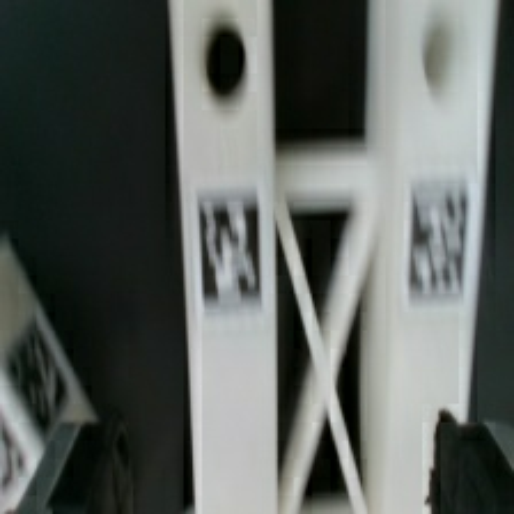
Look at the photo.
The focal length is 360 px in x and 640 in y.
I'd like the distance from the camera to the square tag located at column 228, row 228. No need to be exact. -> I'd estimate 12 centimetres.
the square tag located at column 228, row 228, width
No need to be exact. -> Roughly 2 centimetres.
